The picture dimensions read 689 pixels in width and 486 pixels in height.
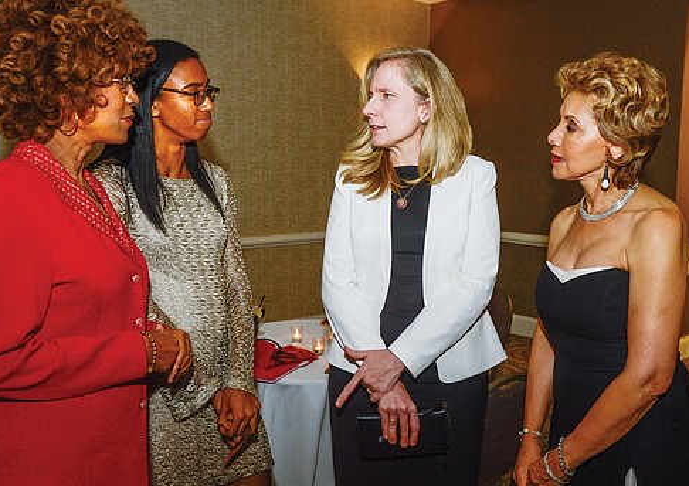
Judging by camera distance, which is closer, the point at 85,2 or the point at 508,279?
the point at 85,2

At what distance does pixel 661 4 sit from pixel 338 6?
8.68ft

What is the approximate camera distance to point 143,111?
6.56ft

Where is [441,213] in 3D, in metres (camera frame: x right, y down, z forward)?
(0.28, -0.08, 2.05)

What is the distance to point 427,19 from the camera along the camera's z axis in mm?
7343

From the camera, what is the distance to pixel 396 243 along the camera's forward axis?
2.07 metres

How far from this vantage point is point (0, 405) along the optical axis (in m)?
1.44

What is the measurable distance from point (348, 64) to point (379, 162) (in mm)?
4653

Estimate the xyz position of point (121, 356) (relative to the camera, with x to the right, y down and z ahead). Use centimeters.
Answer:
(-47, 24, 150)

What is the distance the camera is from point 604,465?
175 cm

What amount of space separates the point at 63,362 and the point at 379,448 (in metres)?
0.97

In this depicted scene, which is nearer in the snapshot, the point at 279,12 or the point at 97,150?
the point at 97,150

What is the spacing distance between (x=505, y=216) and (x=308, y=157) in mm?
1955

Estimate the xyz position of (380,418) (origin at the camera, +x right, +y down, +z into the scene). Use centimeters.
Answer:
(10, 50, 202)

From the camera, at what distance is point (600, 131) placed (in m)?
1.78

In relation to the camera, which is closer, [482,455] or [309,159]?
[482,455]

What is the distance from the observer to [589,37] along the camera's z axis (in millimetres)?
6018

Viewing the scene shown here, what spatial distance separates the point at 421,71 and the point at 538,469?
3.74ft

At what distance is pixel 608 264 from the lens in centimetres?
171

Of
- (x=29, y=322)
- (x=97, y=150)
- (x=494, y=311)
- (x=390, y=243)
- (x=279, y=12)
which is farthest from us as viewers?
(x=279, y=12)

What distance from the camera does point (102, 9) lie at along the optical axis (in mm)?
1552

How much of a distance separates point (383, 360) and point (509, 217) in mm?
5050

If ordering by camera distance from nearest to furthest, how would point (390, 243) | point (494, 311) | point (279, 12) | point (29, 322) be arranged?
point (29, 322) → point (390, 243) → point (494, 311) → point (279, 12)
